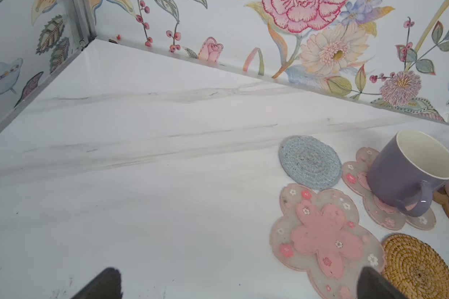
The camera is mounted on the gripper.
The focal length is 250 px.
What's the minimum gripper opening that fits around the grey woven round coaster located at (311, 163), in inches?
About 4.3 in, judging by the image.
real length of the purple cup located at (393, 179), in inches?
Maybe 4.6 in.
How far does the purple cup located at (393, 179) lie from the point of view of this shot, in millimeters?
Close to 356 mm.
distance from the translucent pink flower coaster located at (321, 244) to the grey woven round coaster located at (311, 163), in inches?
Roughly 4.9 in in a straight line.
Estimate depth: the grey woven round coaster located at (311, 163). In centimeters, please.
It's roughly 40.7 cm from the lens.
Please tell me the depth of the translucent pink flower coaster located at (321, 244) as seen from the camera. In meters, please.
About 0.325 m from the camera.
